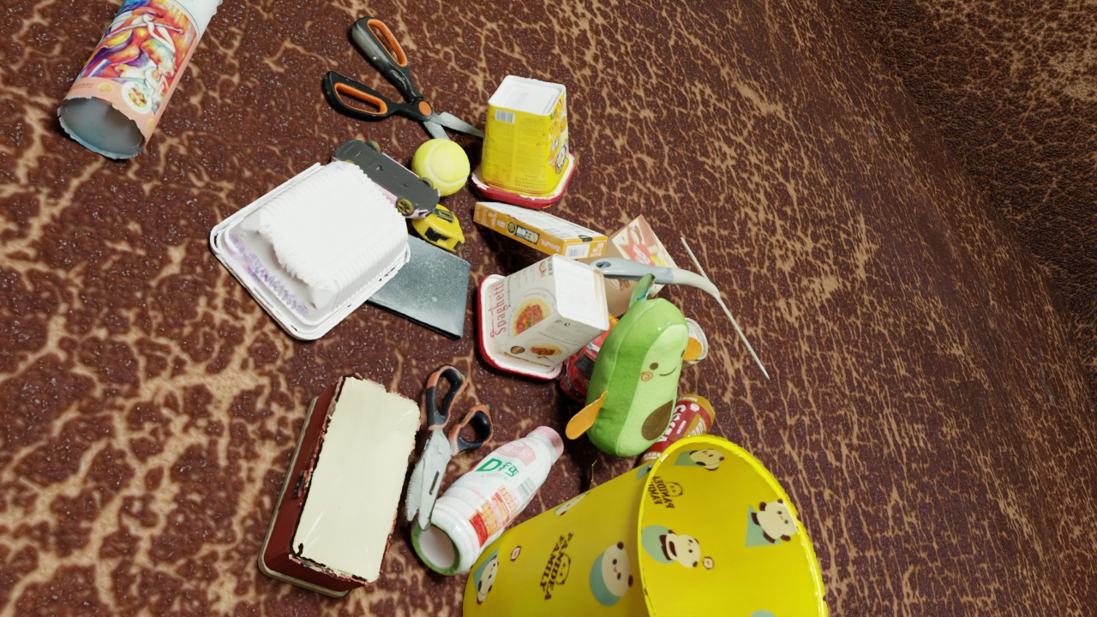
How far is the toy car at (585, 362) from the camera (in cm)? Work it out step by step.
Endpoints: (606, 330), (580, 403)
True span ~ 9.4 cm
Apparent span = sqrt((606 - 580)**2 + (403 - 330)**2) = 77 px
Focal length ~ 790 px
Distance from the camera = focal length * true span / apparent span = 790 * 9.4 / 77 = 96.4 cm
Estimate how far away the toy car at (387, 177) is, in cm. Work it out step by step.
Endpoints: (343, 142), (432, 212)
True span ~ 12.1 cm
Apparent span = sqrt((432 - 343)**2 + (212 - 142)**2) = 113 px
Distance from the camera = focal length * true span / apparent span = 790 * 12.1 / 113 = 84.6 cm
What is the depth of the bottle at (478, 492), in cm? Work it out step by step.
Endpoints: (550, 427), (425, 565)
True span ~ 18.2 cm
Apparent span = sqrt((550 - 425)**2 + (565 - 427)**2) = 186 px
Distance from the camera = focal length * true span / apparent span = 790 * 18.2 / 186 = 77.3 cm
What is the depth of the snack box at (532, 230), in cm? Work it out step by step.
Endpoints: (474, 206), (603, 254)
True span ~ 16.1 cm
Apparent span = sqrt((603 - 474)**2 + (254 - 206)**2) = 138 px
Distance from the camera = focal length * true span / apparent span = 790 * 16.1 / 138 = 92.2 cm
